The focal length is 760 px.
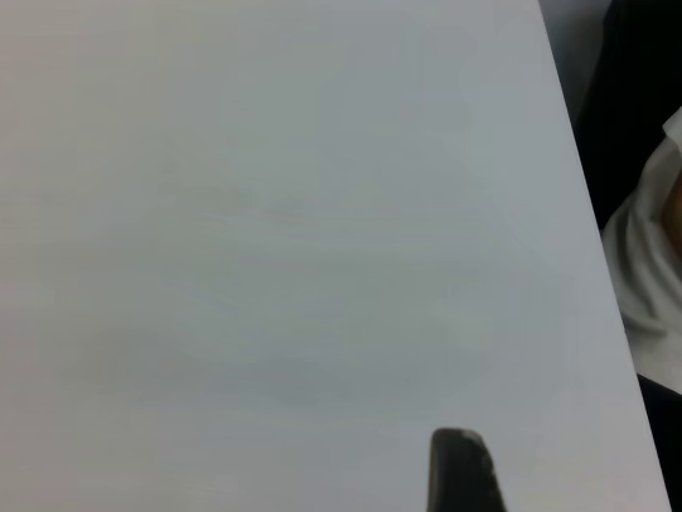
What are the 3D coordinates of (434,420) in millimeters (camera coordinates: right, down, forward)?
(60, 106, 494)

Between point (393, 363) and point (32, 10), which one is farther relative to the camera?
point (32, 10)

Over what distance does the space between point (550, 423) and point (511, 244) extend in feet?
0.45

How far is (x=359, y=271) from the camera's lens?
54.7 centimetres

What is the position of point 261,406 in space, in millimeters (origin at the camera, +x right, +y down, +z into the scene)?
(-51, 96, 485)

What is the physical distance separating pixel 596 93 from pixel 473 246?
0.46 meters

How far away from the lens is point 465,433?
0.49m

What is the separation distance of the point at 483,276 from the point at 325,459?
179mm

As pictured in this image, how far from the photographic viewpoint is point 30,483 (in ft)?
1.46

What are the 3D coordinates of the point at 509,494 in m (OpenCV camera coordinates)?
(0.103, 0.147, 0.475)

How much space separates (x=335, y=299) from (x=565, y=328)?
6.34 inches

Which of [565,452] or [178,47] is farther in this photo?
[178,47]

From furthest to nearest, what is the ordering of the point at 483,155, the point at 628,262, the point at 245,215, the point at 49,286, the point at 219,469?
1. the point at 628,262
2. the point at 483,155
3. the point at 245,215
4. the point at 49,286
5. the point at 219,469

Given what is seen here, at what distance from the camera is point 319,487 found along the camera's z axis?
0.46 m

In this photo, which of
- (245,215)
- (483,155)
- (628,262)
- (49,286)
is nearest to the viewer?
(49,286)

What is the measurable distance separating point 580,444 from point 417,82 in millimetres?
320

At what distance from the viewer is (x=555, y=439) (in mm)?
498

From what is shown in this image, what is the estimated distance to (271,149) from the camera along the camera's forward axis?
23.48 inches

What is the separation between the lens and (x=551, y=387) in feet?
1.70

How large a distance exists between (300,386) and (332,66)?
0.952 feet

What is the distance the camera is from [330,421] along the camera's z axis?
48.5cm

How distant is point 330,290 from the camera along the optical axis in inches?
21.10
